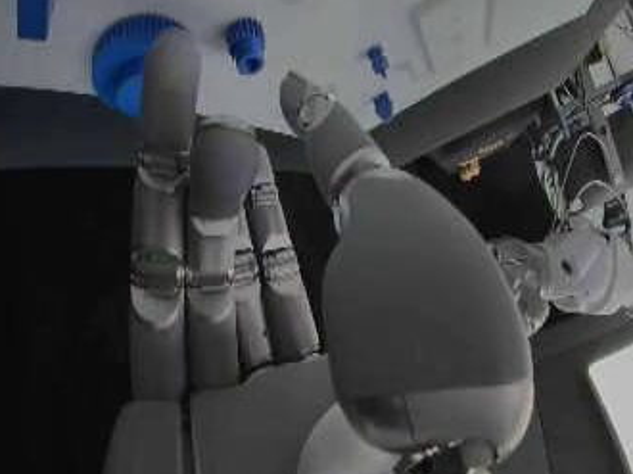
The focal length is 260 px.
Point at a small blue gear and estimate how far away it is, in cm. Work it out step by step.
Location: (244, 41)
Edges: (245, 18), (245, 73)
Span in the image = 73 - 18 = 55 px
True span: about 2.6 cm
Distance = focal length * true span / span in the image = 260 * 2.6 / 55 = 12.3 cm
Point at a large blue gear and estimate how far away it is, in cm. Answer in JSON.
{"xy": [119, 56], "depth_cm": 9.6}
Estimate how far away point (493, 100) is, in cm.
44.4
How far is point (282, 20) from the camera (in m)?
0.135
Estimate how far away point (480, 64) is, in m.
0.259
